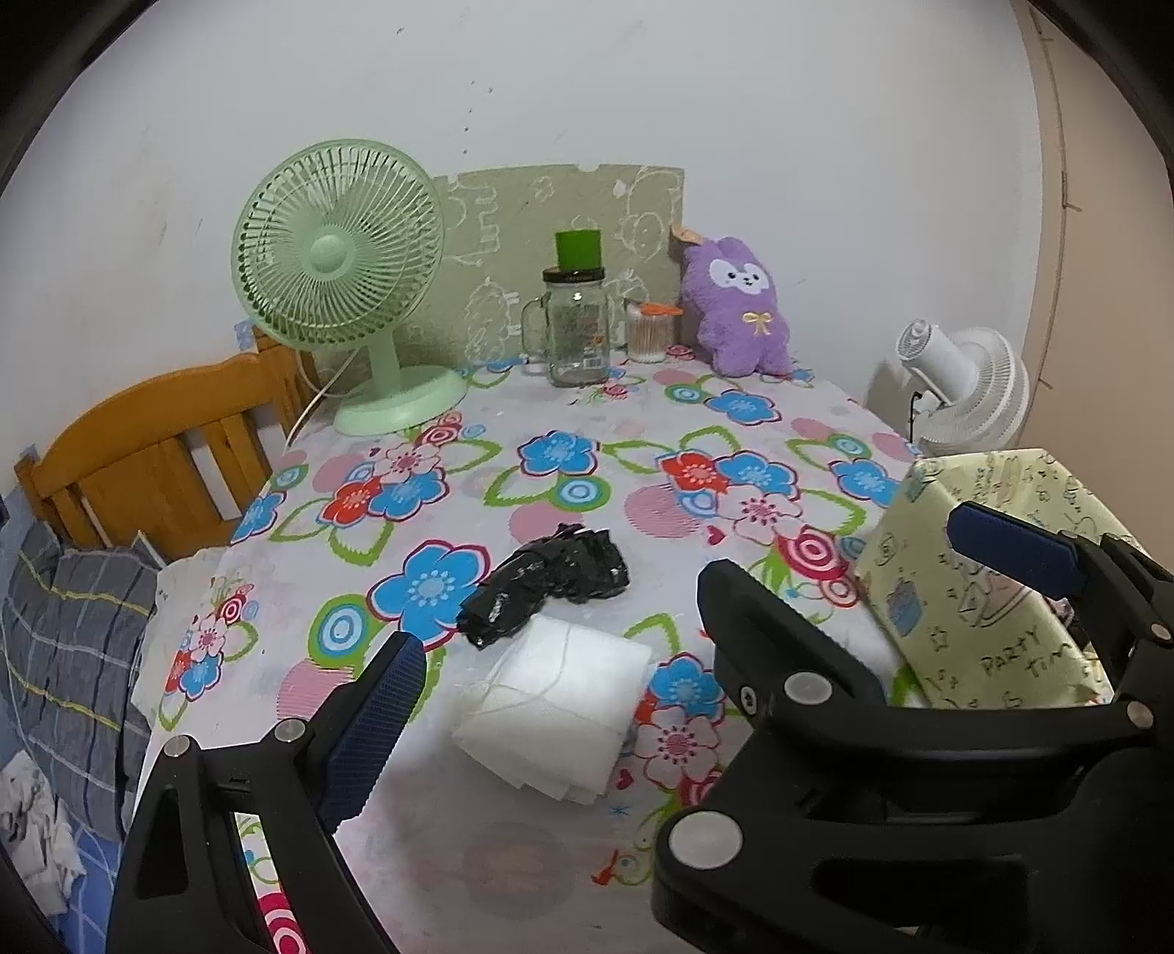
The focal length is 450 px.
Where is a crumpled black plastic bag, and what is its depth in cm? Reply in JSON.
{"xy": [547, 580], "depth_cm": 24.6}
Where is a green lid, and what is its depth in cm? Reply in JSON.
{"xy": [579, 251], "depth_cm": 43.9}
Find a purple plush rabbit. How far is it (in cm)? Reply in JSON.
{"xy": [737, 304], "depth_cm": 52.0}
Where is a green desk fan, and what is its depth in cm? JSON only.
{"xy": [345, 279], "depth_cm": 32.1}
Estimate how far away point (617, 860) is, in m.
0.148
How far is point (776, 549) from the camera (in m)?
0.295
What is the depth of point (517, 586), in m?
0.236
